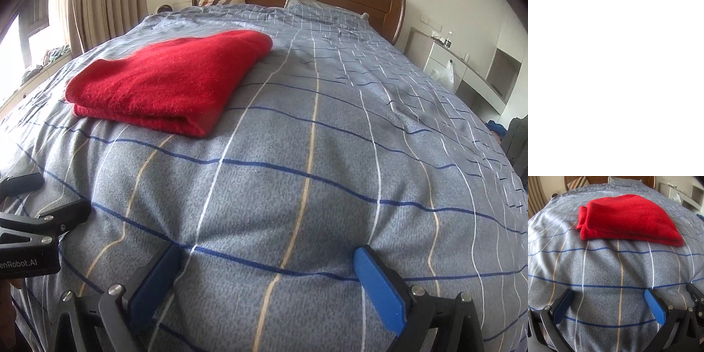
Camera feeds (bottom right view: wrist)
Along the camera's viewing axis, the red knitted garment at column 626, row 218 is 11 centimeters out.
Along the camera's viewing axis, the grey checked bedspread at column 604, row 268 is 10 centimeters out.
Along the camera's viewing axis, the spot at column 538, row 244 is 13 centimeters out.
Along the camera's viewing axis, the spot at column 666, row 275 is 9 centimeters out.
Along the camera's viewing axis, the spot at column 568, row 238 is 12 centimeters out.
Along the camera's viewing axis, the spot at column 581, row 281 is 9 centimeters out.
